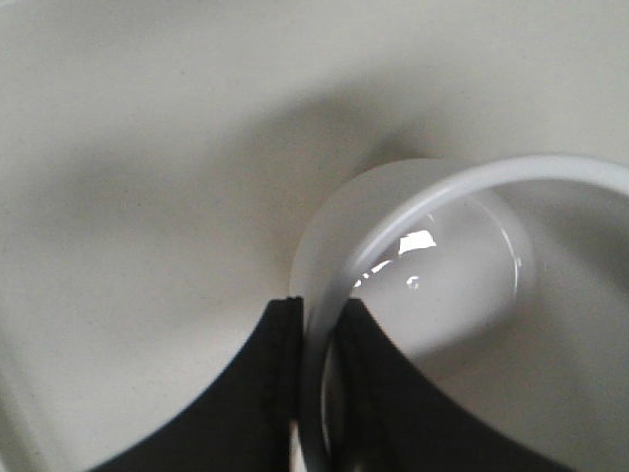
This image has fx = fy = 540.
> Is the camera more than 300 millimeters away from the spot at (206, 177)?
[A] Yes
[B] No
B
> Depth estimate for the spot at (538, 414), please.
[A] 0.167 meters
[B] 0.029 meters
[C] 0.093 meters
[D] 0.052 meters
A
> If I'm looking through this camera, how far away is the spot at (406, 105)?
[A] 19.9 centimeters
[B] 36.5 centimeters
A
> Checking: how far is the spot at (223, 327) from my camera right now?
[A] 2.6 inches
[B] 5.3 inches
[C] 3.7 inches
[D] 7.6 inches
D
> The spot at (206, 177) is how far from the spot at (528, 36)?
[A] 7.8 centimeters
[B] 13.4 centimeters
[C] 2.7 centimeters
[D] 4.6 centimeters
B
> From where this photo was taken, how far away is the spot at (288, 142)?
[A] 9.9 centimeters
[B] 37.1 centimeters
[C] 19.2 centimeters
C
